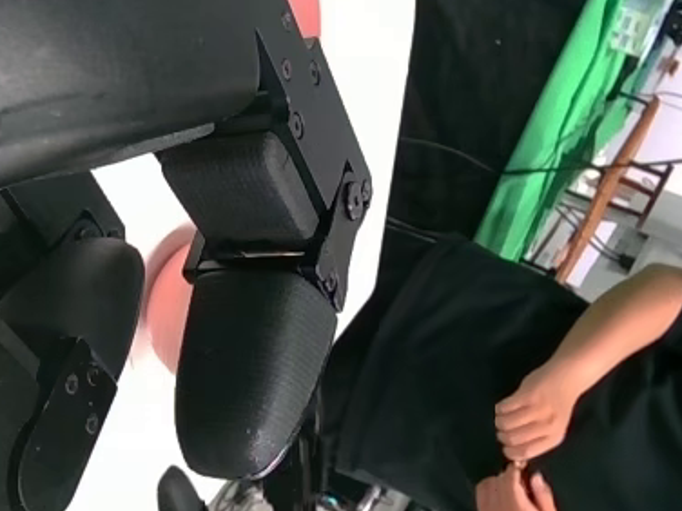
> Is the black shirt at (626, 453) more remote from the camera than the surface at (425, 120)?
nope
